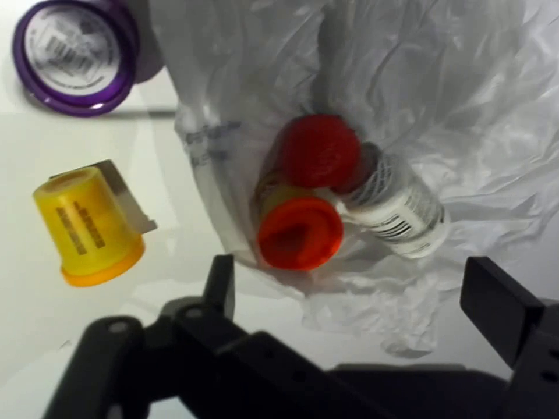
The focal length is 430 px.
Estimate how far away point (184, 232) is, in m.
0.303
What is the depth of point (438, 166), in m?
0.306
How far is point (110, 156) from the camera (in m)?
0.260
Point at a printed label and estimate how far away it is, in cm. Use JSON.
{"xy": [72, 48], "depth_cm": 17.1}
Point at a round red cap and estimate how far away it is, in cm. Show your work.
Pixel: (321, 149)
Endpoints: (281, 151), (359, 151)
Span in pixels = 359 - 281 = 78 px
Actual span ≈ 4.6 cm
Depth = focal length · actual span / span in pixels = 430 · 4.6 / 78 = 25.4 cm
